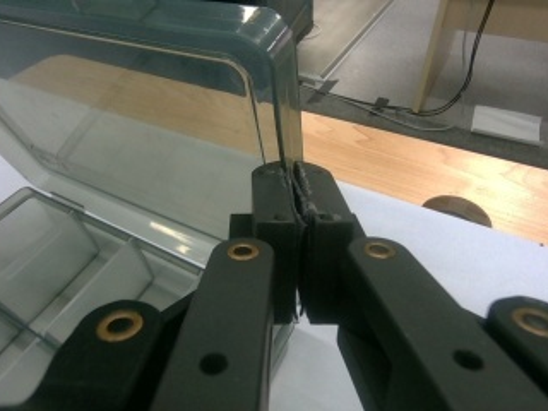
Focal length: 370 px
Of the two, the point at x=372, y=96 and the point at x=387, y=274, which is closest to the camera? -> the point at x=387, y=274
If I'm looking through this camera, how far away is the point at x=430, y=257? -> 23.6 cm
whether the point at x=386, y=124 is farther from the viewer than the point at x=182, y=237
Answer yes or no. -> yes
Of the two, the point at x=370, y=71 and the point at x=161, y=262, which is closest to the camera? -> the point at x=161, y=262
